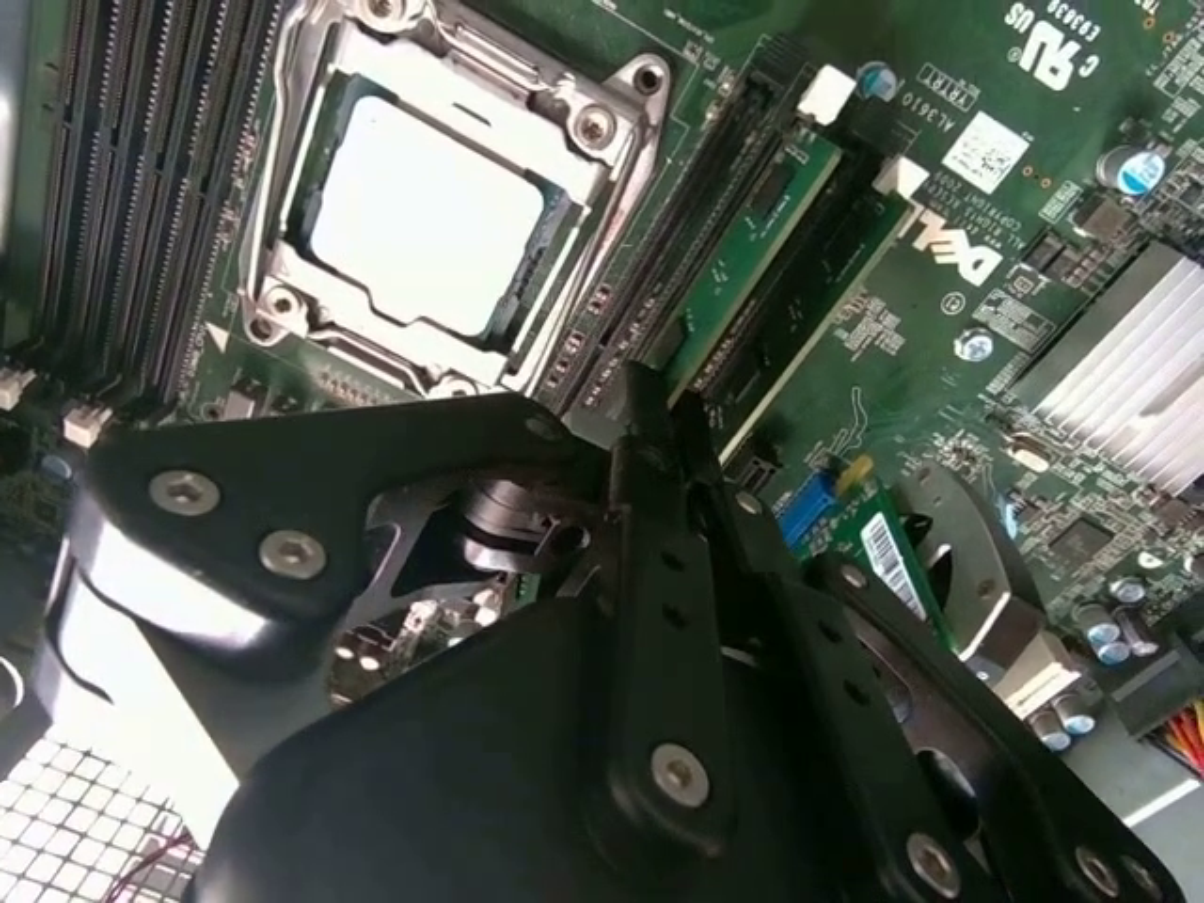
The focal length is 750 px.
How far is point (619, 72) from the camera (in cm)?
14.7
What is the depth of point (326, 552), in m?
0.076
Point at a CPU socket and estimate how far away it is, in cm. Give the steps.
Pixel: (454, 183)
Endpoints: (267, 154), (613, 244)
Size in the image = sqrt((613 - 267)^2 + (244 - 154)^2) = 358 px
True size ≈ 7.7 cm
Distance from the camera = focal length * true size / size in the image = 750 * 7.7 / 358 = 16.1 cm
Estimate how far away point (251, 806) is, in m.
0.055
